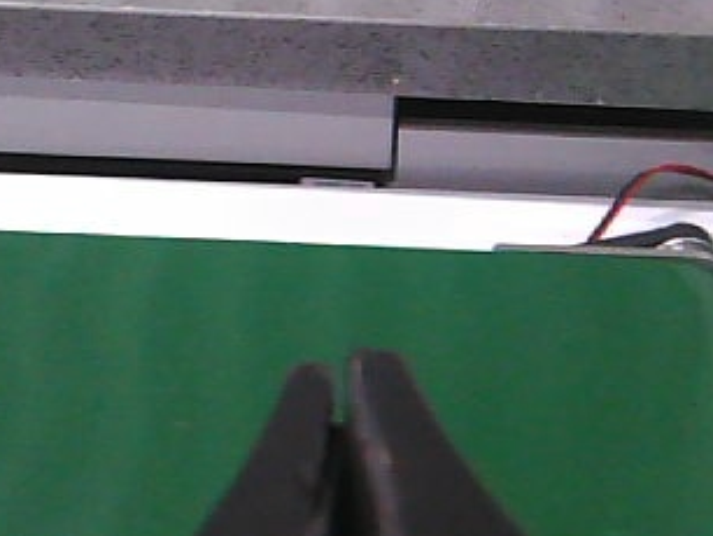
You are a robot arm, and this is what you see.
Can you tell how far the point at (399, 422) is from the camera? The distance from the camera to the point at (399, 422) is 99 mm.
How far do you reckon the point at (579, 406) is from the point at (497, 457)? Going straight from the point at (579, 406) to the point at (497, 457) covers 33 mm.
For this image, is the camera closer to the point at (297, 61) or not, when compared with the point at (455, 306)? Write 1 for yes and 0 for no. 0
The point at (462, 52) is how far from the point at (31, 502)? The actual distance between the point at (31, 502) and the point at (462, 52) is close to 327 mm.
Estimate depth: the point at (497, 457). The point at (497, 457) lies at roughly 306 mm from the camera.
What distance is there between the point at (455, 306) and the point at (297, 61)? The straight-line distance between the point at (455, 306) and the point at (297, 61) is 223 mm.
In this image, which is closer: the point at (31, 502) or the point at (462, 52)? Of the two, the point at (31, 502) and the point at (462, 52), the one nearest the camera is the point at (31, 502).
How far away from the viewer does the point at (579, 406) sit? The point at (579, 406) has a depth from the camera of 325 mm.
